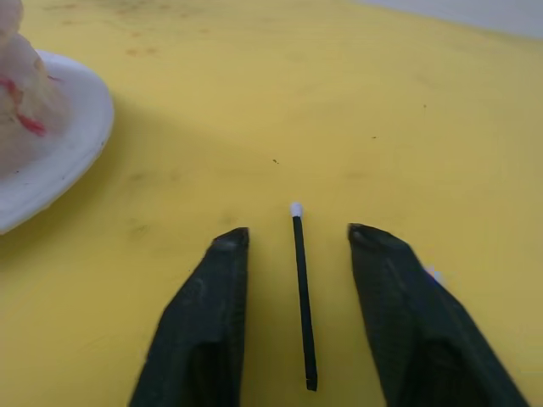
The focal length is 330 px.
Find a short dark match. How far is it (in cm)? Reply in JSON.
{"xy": [303, 314], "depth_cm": 9.0}
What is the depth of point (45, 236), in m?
0.101
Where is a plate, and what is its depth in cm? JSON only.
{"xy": [51, 162], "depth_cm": 10.2}
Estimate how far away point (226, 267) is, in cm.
7.5
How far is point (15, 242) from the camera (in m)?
0.099
